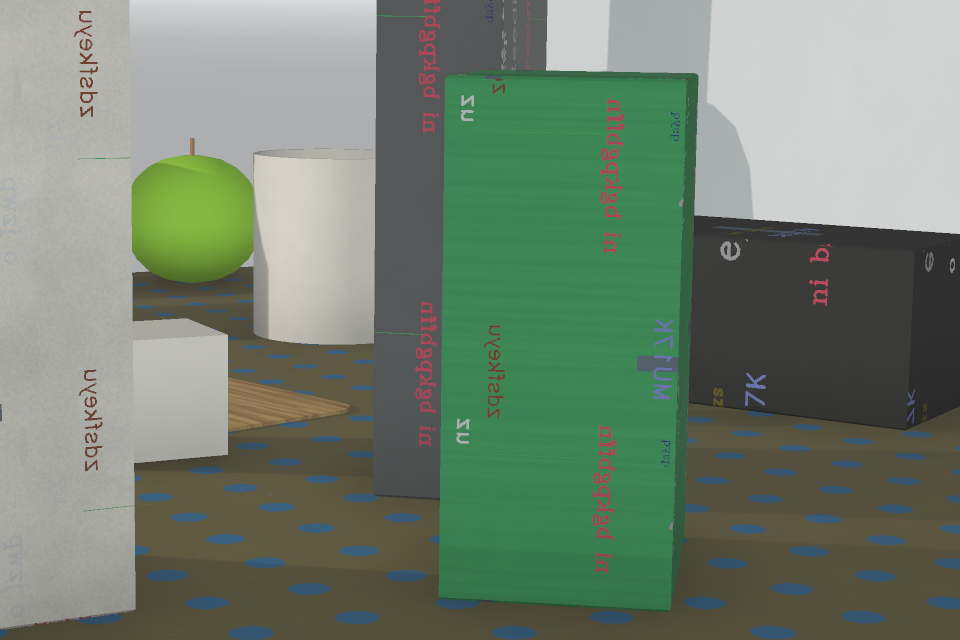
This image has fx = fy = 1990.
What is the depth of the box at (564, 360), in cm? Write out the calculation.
True size ≈ 14.2 cm
Opposite edges: (559, 605), (572, 71)
Apparent size = √((572 - 559)² + (605 - 71)²) = 534 px
Depth = focal length · true size / apparent size = 1990 · 14.2 / 534 = 52.9 cm
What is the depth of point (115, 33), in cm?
49.9
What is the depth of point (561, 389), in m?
0.525
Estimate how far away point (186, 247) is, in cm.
115.2
